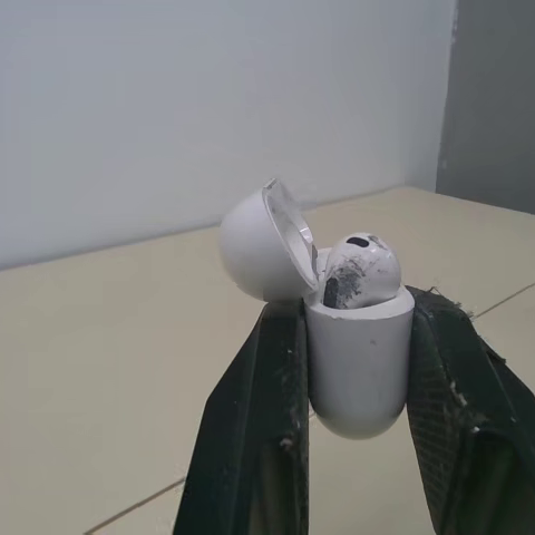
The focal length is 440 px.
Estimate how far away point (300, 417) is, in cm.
6.1
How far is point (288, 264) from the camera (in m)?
0.076
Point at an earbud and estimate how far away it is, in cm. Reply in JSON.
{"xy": [362, 273], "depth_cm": 7.7}
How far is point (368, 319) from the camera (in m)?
0.073
